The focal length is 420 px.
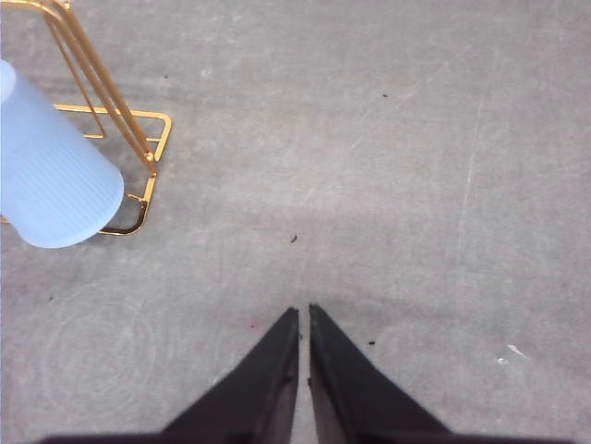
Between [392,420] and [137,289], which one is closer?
[392,420]

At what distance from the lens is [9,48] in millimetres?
448

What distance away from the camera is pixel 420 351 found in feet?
1.01

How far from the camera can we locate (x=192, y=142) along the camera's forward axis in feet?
1.29

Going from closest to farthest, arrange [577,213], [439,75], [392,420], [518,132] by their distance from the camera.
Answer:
[392,420]
[577,213]
[518,132]
[439,75]

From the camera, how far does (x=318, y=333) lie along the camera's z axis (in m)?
0.10

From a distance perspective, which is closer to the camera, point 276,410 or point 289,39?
point 276,410

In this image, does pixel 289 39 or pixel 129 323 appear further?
pixel 289 39

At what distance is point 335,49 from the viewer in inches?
17.69

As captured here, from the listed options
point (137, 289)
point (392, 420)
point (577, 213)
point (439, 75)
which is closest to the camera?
point (392, 420)

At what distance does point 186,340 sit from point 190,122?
0.21 metres

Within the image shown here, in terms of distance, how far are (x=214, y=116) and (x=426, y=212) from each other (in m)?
0.22

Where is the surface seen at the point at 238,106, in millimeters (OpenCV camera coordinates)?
(-64, -112, 412)

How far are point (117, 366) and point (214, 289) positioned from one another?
0.280 feet

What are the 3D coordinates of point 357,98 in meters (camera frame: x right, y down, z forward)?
(0.054, -0.122, 0.418)

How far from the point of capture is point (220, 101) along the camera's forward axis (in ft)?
1.36

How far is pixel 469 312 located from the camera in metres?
0.32

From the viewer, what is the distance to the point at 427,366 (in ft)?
0.99

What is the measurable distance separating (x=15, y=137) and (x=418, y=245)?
28.7 centimetres

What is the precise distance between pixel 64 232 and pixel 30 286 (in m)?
0.08

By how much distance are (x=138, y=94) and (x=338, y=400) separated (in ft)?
1.36

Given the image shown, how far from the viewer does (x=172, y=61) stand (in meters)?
0.44

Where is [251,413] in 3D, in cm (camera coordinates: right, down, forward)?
(-0.9, 3.3, 7.1)
